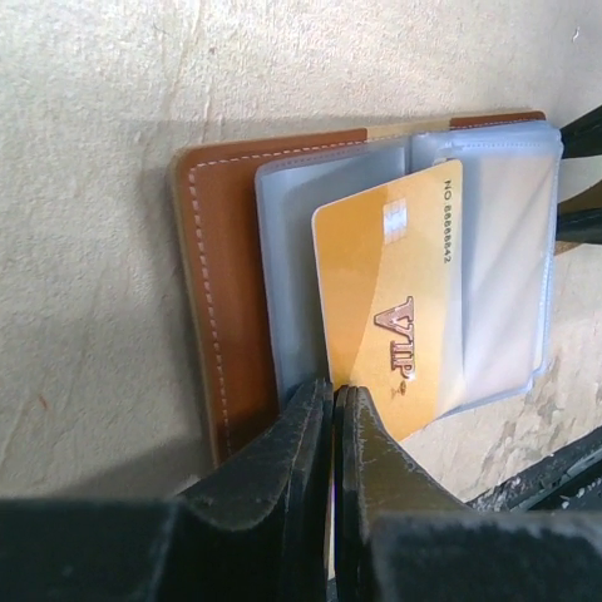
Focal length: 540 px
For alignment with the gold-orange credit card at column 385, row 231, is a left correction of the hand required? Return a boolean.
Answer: False
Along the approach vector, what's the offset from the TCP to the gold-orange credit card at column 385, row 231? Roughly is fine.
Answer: 1 inch
